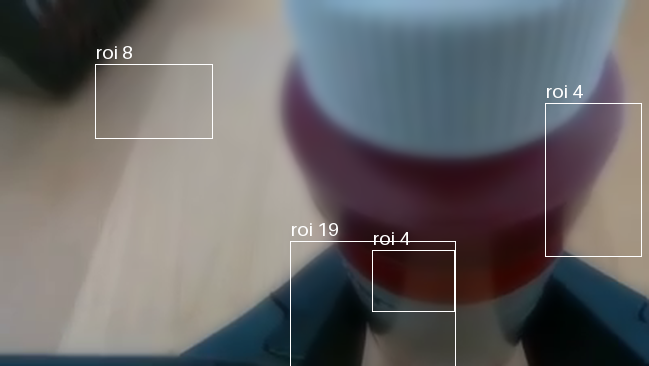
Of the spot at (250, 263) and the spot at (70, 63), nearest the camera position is the spot at (250, 263).
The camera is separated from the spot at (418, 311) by 2.5 inches.
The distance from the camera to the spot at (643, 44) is 6.3 inches.
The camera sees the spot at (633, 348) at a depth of 2.3 inches.
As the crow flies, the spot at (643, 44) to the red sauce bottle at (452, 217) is 6.2 inches.
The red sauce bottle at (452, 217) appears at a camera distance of 1.8 inches.
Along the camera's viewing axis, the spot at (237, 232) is 6.0 inches out.
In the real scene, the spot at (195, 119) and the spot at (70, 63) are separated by 1.8 inches, point to point.
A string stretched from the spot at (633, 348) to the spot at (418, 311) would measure 1.0 inches.
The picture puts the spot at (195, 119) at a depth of 7.0 inches.
